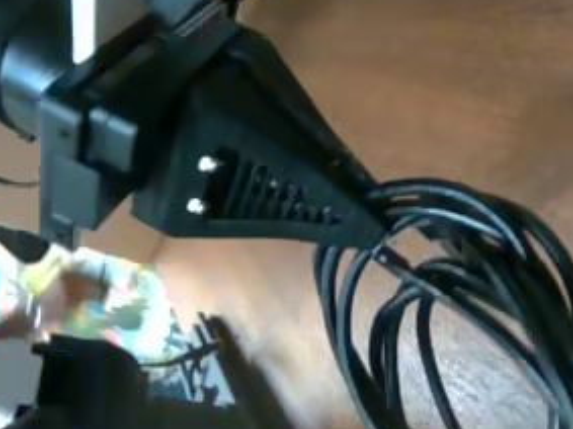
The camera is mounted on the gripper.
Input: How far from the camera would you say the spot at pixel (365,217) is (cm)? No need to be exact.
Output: 22 cm
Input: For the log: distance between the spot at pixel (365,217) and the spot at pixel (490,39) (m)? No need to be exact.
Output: 0.22 m
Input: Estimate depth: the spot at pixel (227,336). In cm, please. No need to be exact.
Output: 63 cm
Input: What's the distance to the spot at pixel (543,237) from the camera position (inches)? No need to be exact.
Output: 8 in
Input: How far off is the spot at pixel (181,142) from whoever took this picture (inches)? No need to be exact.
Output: 8 in
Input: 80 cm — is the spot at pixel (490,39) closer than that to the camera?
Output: Yes
